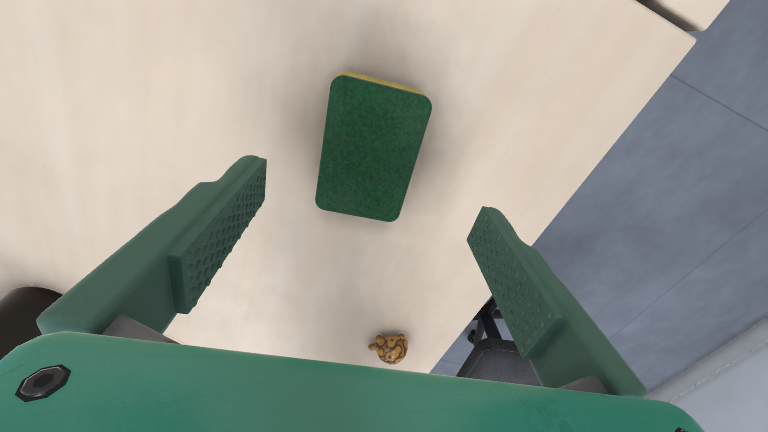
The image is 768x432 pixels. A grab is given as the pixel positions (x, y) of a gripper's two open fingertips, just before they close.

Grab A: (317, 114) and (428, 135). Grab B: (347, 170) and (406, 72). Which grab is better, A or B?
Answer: A

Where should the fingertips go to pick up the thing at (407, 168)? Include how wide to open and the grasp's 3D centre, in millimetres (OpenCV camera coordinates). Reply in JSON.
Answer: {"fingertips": [[311, 134], [424, 158]], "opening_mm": 87, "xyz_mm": [-11, -52, 223]}

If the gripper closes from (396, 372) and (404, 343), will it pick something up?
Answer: No

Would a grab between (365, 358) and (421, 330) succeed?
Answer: Yes

